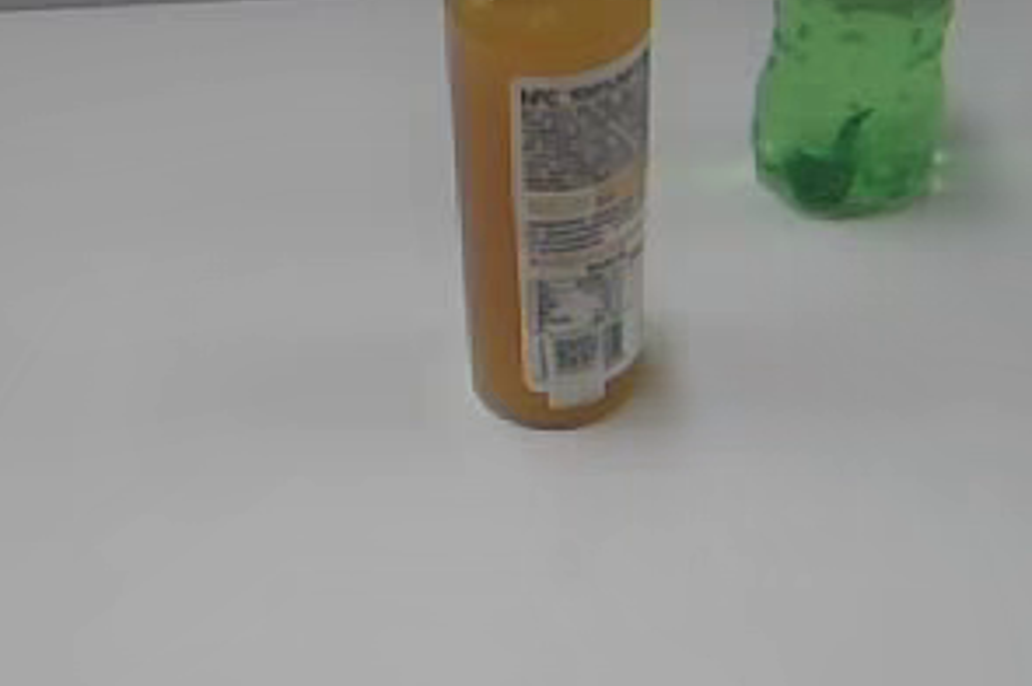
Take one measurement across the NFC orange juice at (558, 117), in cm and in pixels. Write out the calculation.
Actual span ≈ 5.0 cm
Opposite edges: (453, 117), (648, 117)
Span in the image = 648 − 453 = 195 px
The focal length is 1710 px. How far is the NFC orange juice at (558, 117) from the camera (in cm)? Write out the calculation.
Depth = focal length × actual span ÷ span in the image = 1710 × 5.0 ÷ 195 = 43.8 cm
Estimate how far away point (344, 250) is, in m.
0.568
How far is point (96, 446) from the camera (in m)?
0.503
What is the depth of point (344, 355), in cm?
53.1
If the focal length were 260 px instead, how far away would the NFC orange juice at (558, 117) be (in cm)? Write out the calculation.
Depth = focal length × actual span ÷ span in the image = 260 × 5.0 ÷ 195 = 6.7 cm
